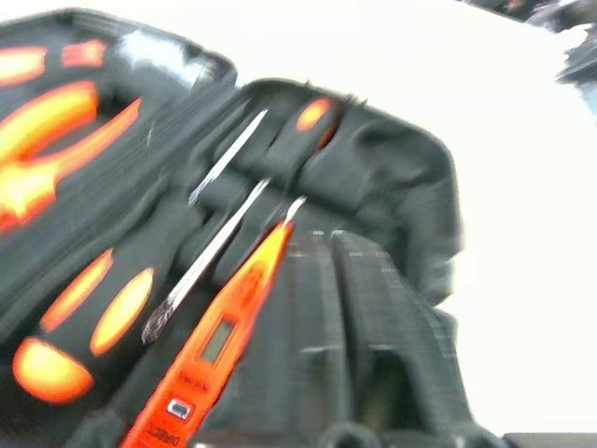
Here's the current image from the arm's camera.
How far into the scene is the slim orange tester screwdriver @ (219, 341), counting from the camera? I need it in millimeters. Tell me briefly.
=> The slim orange tester screwdriver @ (219, 341) sits 116 millimetres from the camera.
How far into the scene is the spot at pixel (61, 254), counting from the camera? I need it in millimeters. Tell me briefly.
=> The spot at pixel (61, 254) sits 121 millimetres from the camera.
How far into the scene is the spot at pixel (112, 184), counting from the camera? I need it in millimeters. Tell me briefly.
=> The spot at pixel (112, 184) sits 143 millimetres from the camera.
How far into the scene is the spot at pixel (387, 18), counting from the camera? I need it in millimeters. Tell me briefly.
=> The spot at pixel (387, 18) sits 397 millimetres from the camera.
